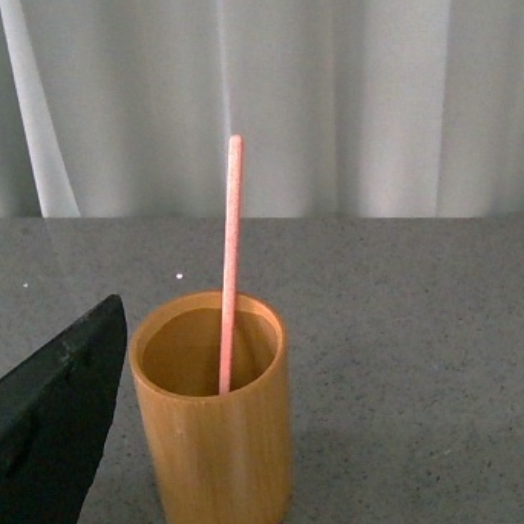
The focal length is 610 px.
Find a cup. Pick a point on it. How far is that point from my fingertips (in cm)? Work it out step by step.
Where the fingertips would meet: pixel (362, 313), depth ≈ 10.0 cm
Cup: pixel (219, 448), depth ≈ 30.0 cm
Ahead = object depth - fingertip depth = 30.0 - 10.0 = 20.0 cm
Right of the fingertips ≈ -5.5 cm
Down from the fingertips ≈ 11.2 cm
Total distance = √(ahead² + right² + down²) = √(20.0² + (-5.5)² + 11.2²) = 23.6 cm
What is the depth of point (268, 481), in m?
0.33
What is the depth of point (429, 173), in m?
0.62
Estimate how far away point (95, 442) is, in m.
0.09
